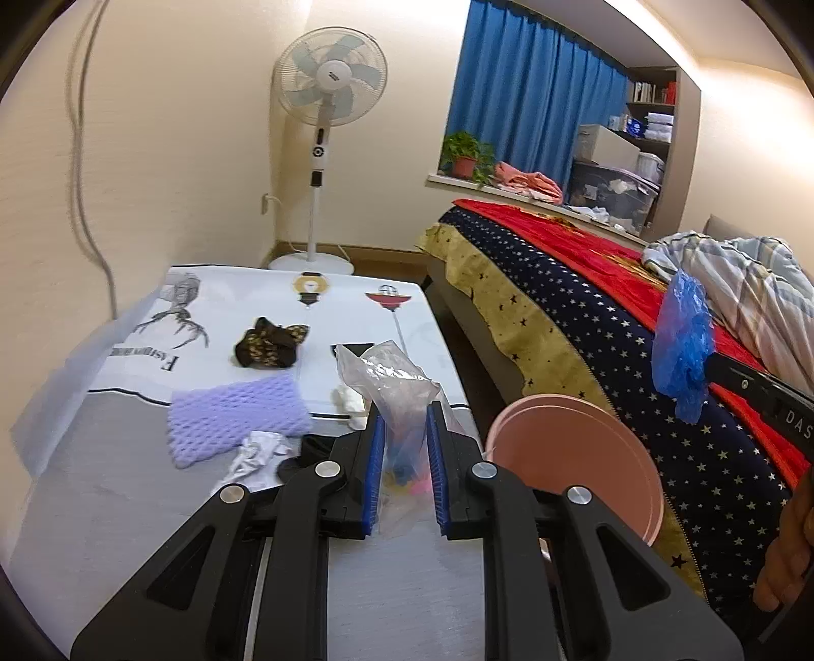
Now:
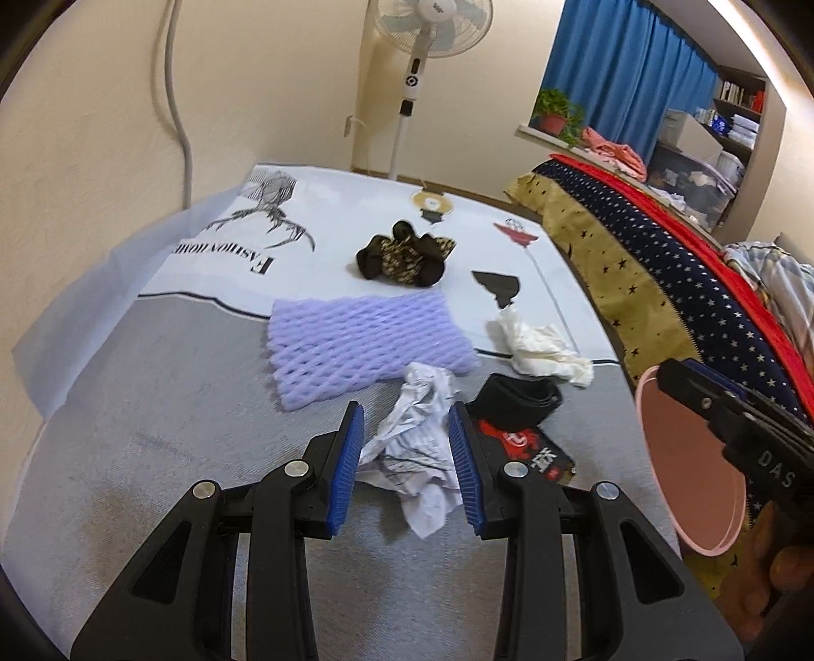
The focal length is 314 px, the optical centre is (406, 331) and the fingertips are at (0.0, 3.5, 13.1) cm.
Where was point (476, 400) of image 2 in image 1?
[301, 455]
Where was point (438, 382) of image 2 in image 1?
[263, 444]
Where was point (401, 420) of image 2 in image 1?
[236, 470]
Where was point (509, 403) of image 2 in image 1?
[313, 455]
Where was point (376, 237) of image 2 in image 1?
[248, 331]
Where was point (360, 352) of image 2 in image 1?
[223, 426]
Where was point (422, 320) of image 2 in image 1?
[271, 397]
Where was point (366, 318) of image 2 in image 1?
[232, 400]
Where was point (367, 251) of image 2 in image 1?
[239, 345]
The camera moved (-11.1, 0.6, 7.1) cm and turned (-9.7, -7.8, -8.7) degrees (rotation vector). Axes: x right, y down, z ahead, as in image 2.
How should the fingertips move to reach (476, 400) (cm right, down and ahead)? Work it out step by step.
Same point in image 1: (301, 455)
Lens distortion: too large to triangulate
Depth by eye ~ 18.9 cm
Right of the camera ~ 4.3 cm
Down from the camera ~ 4.3 cm
From the fingertips = (right, down, depth) - fingertips = (4.3, 4.3, 18.9) - (0.0, 3.5, 13.1) = (4.3, 0.8, 5.8) cm
Would closing now pinch that exact spot? no
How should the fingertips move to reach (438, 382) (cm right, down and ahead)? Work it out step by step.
Same point in image 1: (263, 444)
Lens distortion: too large to triangulate
Depth by eye ~ 17.8 cm
Right of the camera = (x - centre x) * depth / focal length = (438 - 406) * 17.8 / 314 = 1.8 cm
Down from the camera = (y - centre y) * depth / focal length = (382 - 331) * 17.8 / 314 = 2.9 cm
From the fingertips = (right, down, depth) - fingertips = (1.8, 2.9, 17.8) - (0.0, 3.5, 13.1) = (1.8, -0.6, 4.7) cm
Would closing now pinch that exact spot? no
